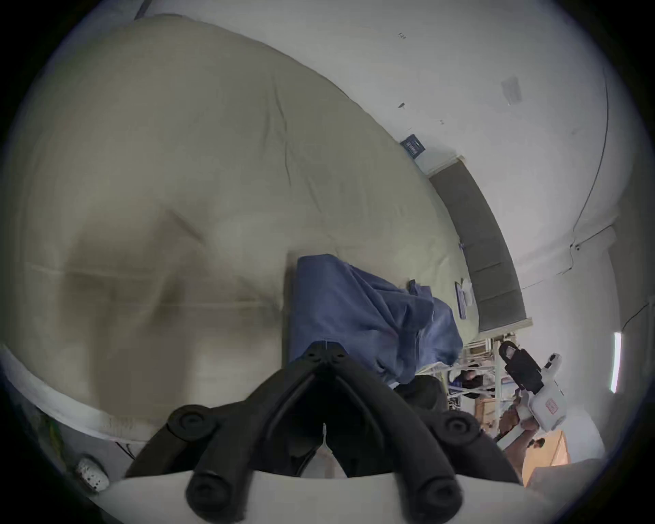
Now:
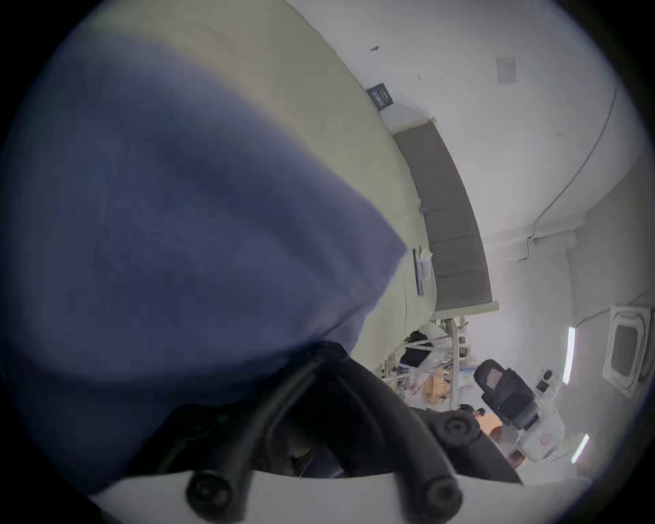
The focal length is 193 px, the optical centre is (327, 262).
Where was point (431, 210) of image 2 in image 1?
[468, 244]
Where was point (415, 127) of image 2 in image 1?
[447, 167]
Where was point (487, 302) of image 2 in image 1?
[521, 319]
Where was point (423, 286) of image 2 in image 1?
[466, 312]
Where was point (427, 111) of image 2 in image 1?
[455, 150]
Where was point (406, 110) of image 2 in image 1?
[437, 154]
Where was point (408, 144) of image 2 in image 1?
[442, 185]
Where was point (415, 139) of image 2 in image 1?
[447, 179]
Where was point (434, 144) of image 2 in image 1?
[464, 182]
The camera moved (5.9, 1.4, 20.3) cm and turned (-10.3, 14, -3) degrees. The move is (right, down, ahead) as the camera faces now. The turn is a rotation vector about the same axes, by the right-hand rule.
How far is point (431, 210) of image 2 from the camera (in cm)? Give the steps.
Match in image 1: (468, 244)
Lens distortion: too large to triangulate
Depth ≈ 86.4 cm
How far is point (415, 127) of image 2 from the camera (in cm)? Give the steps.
Match in image 1: (447, 167)
Lens distortion: too large to triangulate
Depth ≈ 97.5 cm
